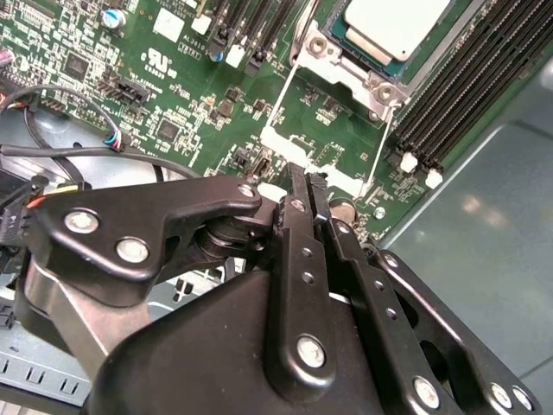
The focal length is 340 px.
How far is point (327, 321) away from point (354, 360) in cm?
1.2

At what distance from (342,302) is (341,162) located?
136 mm

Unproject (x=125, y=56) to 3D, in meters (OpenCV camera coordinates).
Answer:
(-0.082, -0.081, 0.185)

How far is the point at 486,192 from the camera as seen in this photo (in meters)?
0.19

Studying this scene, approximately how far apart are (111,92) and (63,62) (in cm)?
2.8

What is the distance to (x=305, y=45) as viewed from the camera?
7.02 inches

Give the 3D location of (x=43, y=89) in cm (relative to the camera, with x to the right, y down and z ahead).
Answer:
(-13.2, -6.6, 19.3)

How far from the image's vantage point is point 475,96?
0.19 metres

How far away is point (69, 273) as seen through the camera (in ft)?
0.21

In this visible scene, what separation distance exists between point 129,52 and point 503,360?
231mm

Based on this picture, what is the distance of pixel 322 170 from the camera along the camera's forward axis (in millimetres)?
218

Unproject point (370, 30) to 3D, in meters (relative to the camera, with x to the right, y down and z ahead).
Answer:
(0.048, -0.089, 0.172)

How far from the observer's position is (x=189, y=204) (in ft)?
0.31

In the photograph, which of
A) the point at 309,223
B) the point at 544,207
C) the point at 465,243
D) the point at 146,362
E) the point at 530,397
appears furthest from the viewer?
the point at 465,243

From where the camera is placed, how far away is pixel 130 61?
186 millimetres

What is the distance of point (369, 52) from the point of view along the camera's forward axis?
17.9cm

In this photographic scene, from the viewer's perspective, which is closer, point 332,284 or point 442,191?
point 332,284

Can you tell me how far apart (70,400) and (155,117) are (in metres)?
0.18

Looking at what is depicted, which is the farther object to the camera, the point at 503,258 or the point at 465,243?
the point at 465,243

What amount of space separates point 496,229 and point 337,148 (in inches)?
3.80

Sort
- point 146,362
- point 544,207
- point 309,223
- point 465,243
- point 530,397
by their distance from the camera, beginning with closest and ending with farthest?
1. point 146,362
2. point 530,397
3. point 309,223
4. point 544,207
5. point 465,243

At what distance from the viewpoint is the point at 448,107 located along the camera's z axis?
7.83 inches

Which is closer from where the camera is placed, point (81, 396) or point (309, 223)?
point (309, 223)
